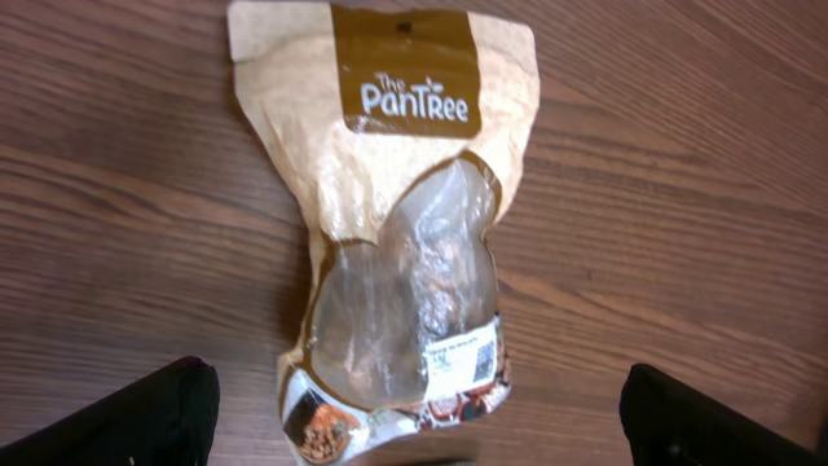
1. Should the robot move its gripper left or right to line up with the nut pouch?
Left.
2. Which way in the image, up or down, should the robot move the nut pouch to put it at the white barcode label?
Down.
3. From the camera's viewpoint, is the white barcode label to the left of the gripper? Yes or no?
No.
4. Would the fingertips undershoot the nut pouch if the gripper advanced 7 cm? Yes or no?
Yes.
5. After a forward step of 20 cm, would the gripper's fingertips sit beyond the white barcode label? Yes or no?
Yes.
